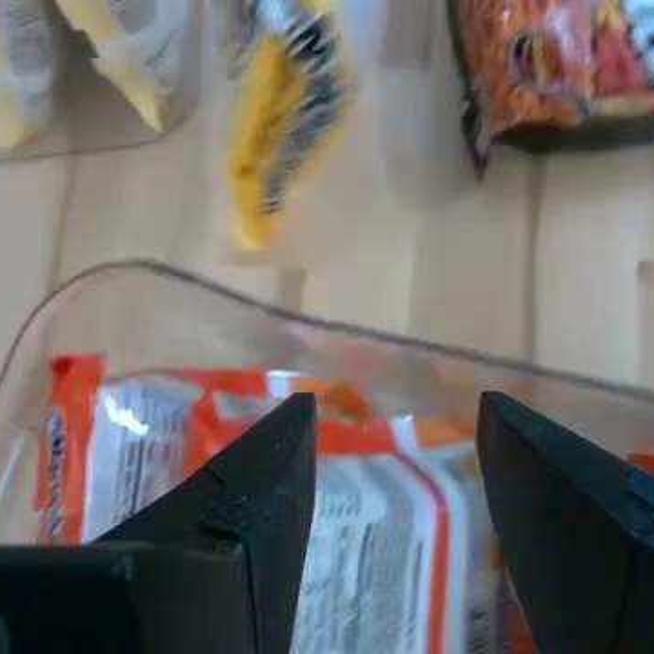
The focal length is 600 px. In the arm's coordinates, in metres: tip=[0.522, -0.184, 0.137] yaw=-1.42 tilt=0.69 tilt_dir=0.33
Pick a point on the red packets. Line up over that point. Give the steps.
Red packets: pixel (376, 491)
Going straight down, the gripper lands at: (422, 462)
Error right in the picture ≈ -0.012 m
Error up in the picture ≈ -0.009 m
Picture right, in the arm's axes = (cos(yaw), sin(yaw)) = (cos(-1.42), sin(-1.42)) = (0.150, -0.989)
Picture up, in the arm's axes = (-sin(yaw), cos(yaw)) = (0.989, 0.150)
Move = error right × picture right + error up × picture up = -0.012 × (0.150, -0.989) + (-0.009) × (0.989, 0.150) = (-0.011, 0.011) m
Target = tip + move = (0.522, -0.184) + (-0.011, 0.011) = (0.511, -0.173) m
Distance to move = √((-0.011)² + 0.011²) = 0.016 m
Lined up before the move (within 0.02 m)? 0.016 < 0.02, so yes
